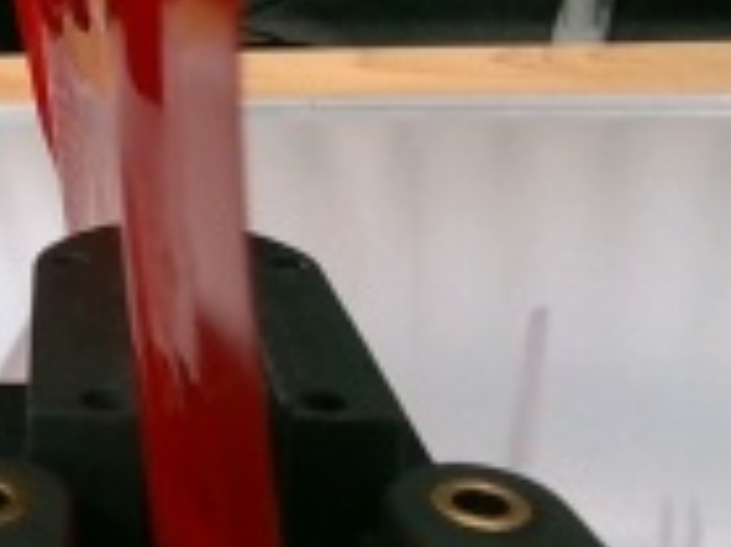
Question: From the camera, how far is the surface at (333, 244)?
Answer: About 190 mm from the camera.

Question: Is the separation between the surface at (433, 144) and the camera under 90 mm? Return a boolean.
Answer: False

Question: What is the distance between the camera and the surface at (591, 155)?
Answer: I'd estimate 177 mm.

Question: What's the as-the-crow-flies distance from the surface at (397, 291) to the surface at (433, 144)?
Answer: Roughly 27 mm in a straight line.

